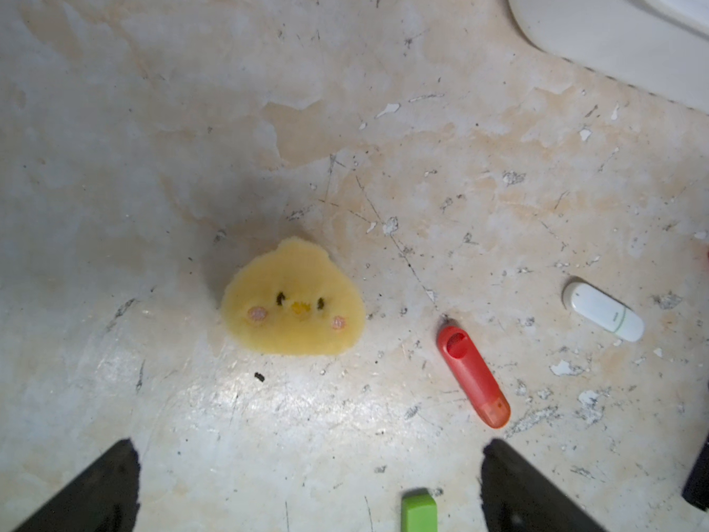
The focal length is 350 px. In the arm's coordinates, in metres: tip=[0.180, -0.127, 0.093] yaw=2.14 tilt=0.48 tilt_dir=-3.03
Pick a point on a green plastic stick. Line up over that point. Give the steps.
Green plastic stick: pixel (418, 505)
Where the gripper would land: (286, 354)
Error right in the image ≈ 0.072 m
Error up in the image ≈ -0.084 m
Image right, in the arm's axes = (cos(yaw), sin(yaw)) = (cos(2.14), sin(2.14)) = (-0.539, 0.842)
Image up, in the arm's axes = (-sin(yaw), cos(yaw)) = (-0.842, -0.539)
Move = error right × image right + error up × image up = 0.072 × (-0.539, 0.842) + (-0.084) × (-0.842, -0.539) = (0.032, 0.106) m
Target = tip + move = (0.180, -0.127) + (0.032, 0.106) = (0.212, -0.021) m
Length of the move = √(0.032² + 0.106²) = 0.111 m
Lined up to begin with (within 0.02 m)? 0.111 ≥ 0.02, so no
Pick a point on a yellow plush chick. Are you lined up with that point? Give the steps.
Yellow plush chick: pixel (292, 305)
Where the gripper would land: (286, 354)
Error right in the image ≈ -0.001 m
Error up in the image ≈ 0.028 m
Image right, in the arm's axes = (cos(yaw), sin(yaw)) = (cos(2.14), sin(2.14)) = (-0.539, 0.842)
Image up, in the arm's axes = (-sin(yaw), cos(yaw)) = (-0.842, -0.539)
Move = error right × image right + error up × image up = -0.001 × (-0.539, 0.842) + 0.028 × (-0.842, -0.539) = (-0.023, -0.016) m
Target = tip + move = (0.180, -0.127) + (-0.023, -0.016) = (0.157, -0.143) m
Length of the move = √((-0.023)² + (-0.016)²) = 0.028 m
Lined up (within 0.02 m)? 0.028 ≥ 0.02, so no
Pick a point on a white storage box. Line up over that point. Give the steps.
White storage box: pixel (706, 21)
Where the gripper would land: (286, 354)
Error right in the image ≈ 0.153 m
Error up in the image ≈ 0.131 m
Image right, in the arm's axes = (cos(yaw), sin(yaw)) = (cos(2.14), sin(2.14)) = (-0.539, 0.842)
Image up, in the arm's axes = (-sin(yaw), cos(yaw)) = (-0.842, -0.539)
Move = error right × image right + error up × image up = 0.153 × (-0.539, 0.842) + 0.131 × (-0.842, -0.539) = (-0.193, 0.058) m
Target = tip + move = (0.180, -0.127) + (-0.193, 0.058) = (-0.013, -0.069) m
Length of the move = √((-0.193)² + 0.058²) = 0.202 m
Lined up to begin with (within 0.02 m)? 0.202 ≥ 0.02, so no
